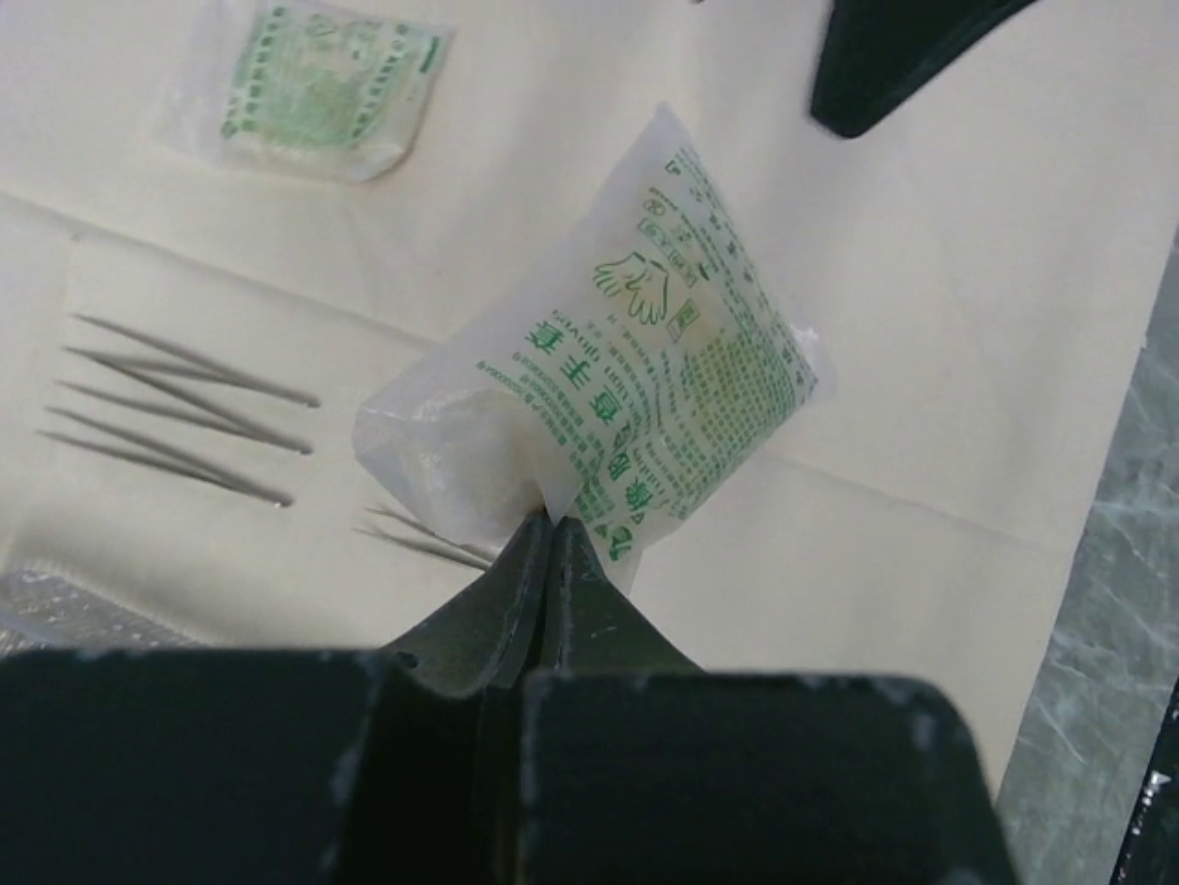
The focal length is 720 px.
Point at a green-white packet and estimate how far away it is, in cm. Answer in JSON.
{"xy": [603, 397], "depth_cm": 14.2}
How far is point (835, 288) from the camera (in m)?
0.361
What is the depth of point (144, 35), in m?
0.361
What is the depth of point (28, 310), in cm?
35.6
